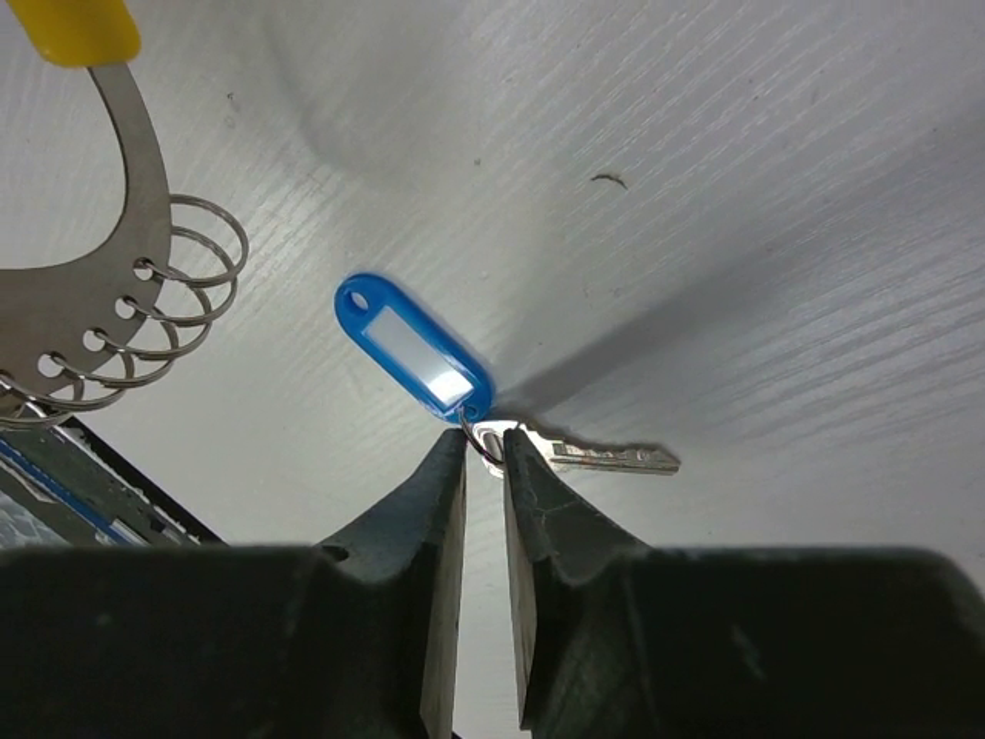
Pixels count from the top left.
Input: Wiping the photo from its right edge toward its left edge, which gets reached sooner, the blue tag at (380, 319) or the yellow segment at (73, 31)?
Output: the blue tag
Input: Suppose the image were accidentally flipped horizontally. Would the yellow segment at (73, 31) then show up to the left or right of the blue tag at (380, 319)?
Output: right
Input: A robot must reject the incorrect claim about distance to the camera. Which does it reject: the blue tag at (380, 319) is nearer or the yellow segment at (73, 31) is nearer?
Output: the blue tag is nearer
